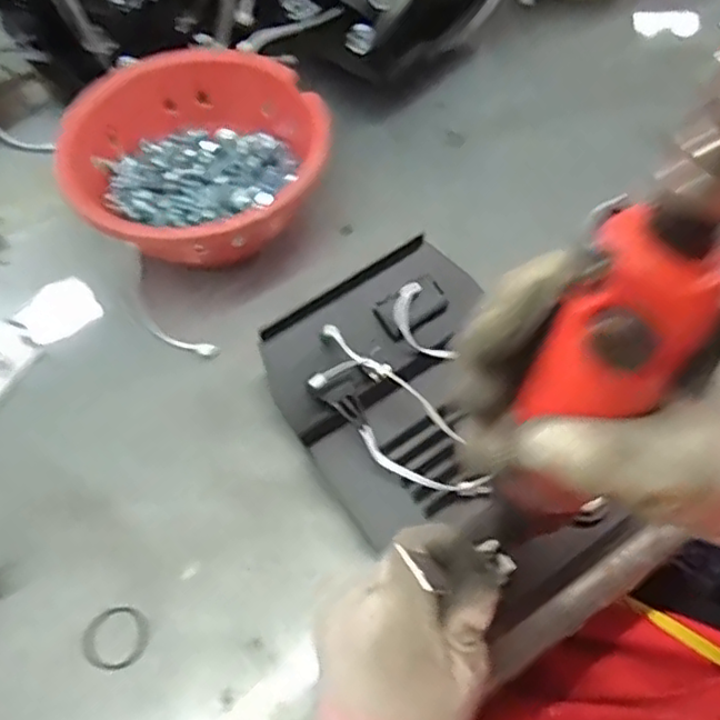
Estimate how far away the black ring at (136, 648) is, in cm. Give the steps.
Edges: (82, 638), (149, 638)
Actual size ≈ 3.5 cm
Apparent size = 149 − 82 = 67 px
Focal length ≈ 700 px
Distance = focal length × actual size / apparent size = 700 × 3.5 / 67 = 36.6 cm
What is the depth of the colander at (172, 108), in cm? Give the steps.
Edges: (54, 157), (327, 157)
Actual size ≈ 19.3 cm
Apparent size = 327 − 54 = 273 px
Distance = focal length × actual size / apparent size = 700 × 19.3 / 273 = 49.5 cm
